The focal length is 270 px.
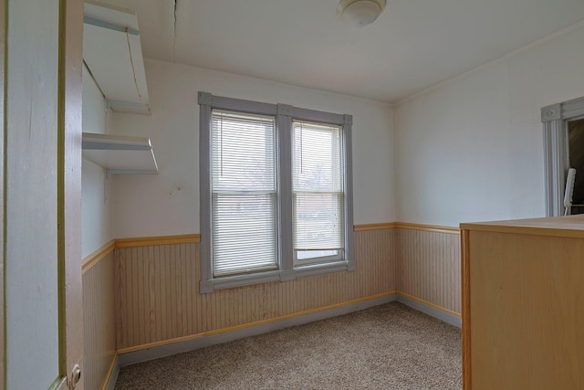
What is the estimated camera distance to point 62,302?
64cm

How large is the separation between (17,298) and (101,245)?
1.68m

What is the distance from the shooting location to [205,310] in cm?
256

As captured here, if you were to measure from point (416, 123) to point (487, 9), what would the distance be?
62.0 inches

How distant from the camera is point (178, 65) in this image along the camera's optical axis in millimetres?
2510

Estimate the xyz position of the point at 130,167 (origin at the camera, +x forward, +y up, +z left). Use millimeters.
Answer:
(2096, 209, 1237)

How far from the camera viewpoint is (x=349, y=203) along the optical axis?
10.9 ft

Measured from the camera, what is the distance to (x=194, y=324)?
2516 mm

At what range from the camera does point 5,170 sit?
438mm

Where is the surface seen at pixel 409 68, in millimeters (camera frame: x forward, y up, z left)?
(2658, 1229, -1136)

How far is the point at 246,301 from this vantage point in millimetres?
2729

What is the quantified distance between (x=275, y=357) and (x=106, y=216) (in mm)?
1782

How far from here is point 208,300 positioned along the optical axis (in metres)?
2.57

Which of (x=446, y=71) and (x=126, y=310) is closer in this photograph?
(x=126, y=310)

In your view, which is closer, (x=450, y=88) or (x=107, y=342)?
(x=107, y=342)

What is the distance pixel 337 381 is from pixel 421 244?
1913mm

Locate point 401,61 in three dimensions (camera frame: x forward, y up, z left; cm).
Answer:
(253, 123, -101)

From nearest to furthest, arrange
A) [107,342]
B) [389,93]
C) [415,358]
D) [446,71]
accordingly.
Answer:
[107,342] → [415,358] → [446,71] → [389,93]

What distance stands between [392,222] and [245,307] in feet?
7.03

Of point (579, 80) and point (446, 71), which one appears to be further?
point (446, 71)

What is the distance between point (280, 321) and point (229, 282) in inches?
27.9

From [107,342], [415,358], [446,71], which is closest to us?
[107,342]

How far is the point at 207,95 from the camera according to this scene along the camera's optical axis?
2598mm
